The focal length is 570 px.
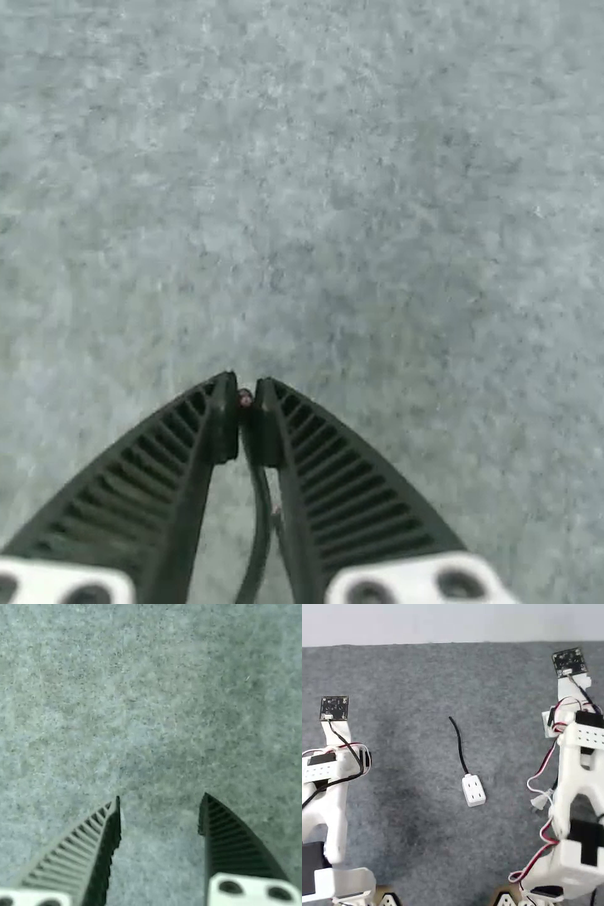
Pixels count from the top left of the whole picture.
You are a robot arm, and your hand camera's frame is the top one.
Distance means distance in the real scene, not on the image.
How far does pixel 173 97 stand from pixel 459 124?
11.9 centimetres

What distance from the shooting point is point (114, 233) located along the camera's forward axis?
0.202 metres

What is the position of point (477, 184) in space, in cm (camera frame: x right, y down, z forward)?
(7.4, -5.0, 24.2)

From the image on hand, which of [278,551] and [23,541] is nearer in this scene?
[23,541]

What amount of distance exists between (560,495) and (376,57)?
0.634 feet

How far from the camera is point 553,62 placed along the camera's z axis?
0.853 ft

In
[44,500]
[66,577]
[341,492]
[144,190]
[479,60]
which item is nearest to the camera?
[66,577]

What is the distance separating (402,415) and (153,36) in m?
0.173

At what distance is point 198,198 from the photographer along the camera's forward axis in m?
0.211

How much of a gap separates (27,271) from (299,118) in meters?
0.116

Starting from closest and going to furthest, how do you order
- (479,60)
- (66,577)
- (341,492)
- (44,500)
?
(66,577) → (341,492) → (44,500) → (479,60)

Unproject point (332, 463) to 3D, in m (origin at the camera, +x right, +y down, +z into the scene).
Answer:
(0.005, 0.029, 0.101)

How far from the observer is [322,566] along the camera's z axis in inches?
3.20

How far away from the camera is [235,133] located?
0.218m

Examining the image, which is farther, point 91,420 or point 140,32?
point 140,32

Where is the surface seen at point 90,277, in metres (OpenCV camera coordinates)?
(-0.074, -0.009, 0.197)

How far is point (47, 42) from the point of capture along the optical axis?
20.5 centimetres

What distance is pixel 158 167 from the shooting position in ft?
0.685

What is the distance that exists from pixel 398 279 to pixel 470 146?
0.069m

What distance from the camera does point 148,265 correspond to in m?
0.203

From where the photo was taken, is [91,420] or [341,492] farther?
[91,420]

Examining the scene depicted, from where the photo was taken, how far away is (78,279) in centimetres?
19.7

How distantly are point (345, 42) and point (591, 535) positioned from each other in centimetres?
22.4
